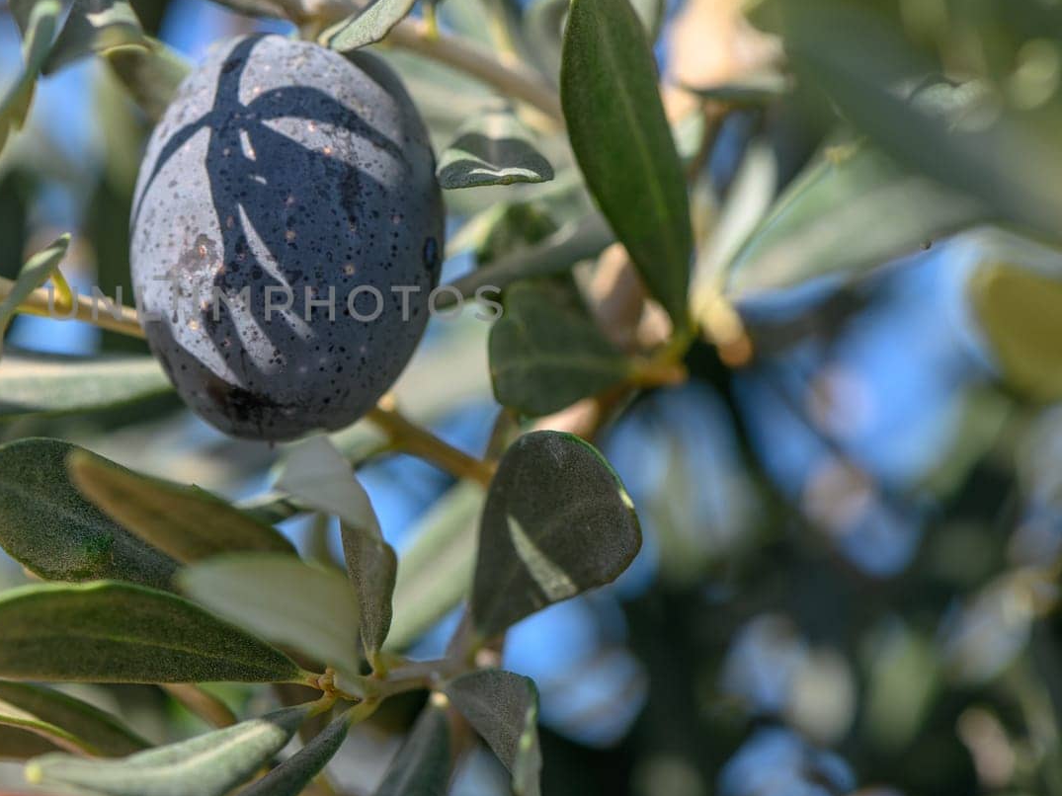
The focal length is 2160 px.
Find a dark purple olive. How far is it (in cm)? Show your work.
Location: (285, 237)
Opposite edges: (272, 439), (297, 41)
Span in the image = sqrt((297 - 272)^2 + (439 - 41)^2) = 399 px
Actual span ≈ 2.7 cm
Depth = focal length * actual span / span in the image = 2160 * 2.7 / 399 = 14.6 cm
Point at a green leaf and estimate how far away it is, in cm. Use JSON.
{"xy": [87, 639], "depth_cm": 13.3}
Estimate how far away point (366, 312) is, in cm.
14.4
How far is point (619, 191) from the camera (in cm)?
15.2
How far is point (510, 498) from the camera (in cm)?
14.7
